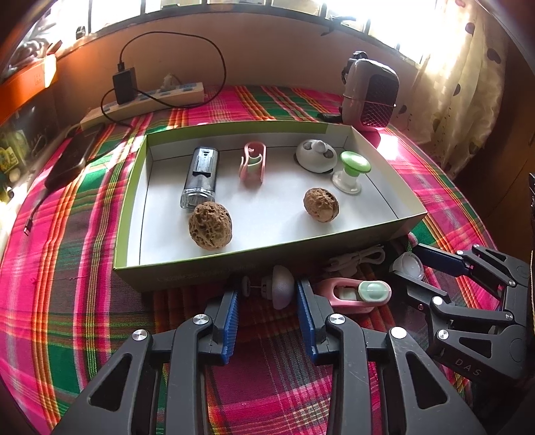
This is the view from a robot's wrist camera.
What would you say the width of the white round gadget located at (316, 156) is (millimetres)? about 45 millimetres
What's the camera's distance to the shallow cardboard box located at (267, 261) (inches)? about 4.7 inches
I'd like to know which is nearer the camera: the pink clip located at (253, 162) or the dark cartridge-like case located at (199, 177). the dark cartridge-like case
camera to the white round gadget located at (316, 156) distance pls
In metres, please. about 0.199 metres
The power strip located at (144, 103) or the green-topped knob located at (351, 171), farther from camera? the power strip
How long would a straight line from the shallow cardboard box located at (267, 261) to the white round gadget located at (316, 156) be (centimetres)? about 13.2 centimetres
